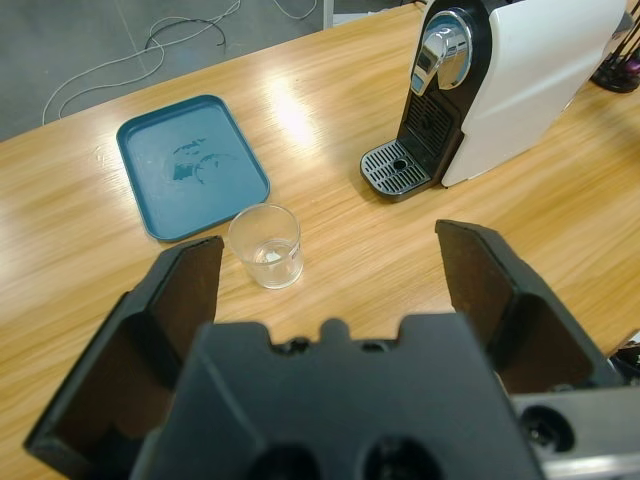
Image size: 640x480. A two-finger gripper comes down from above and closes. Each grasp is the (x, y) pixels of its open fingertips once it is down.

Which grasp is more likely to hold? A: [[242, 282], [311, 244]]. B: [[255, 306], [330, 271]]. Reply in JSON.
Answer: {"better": "A", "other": "misses"}

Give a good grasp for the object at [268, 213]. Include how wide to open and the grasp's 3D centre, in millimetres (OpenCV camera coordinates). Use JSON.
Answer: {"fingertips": [[230, 258], [303, 231]], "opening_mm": 90, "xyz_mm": [-69, -17, 344]}

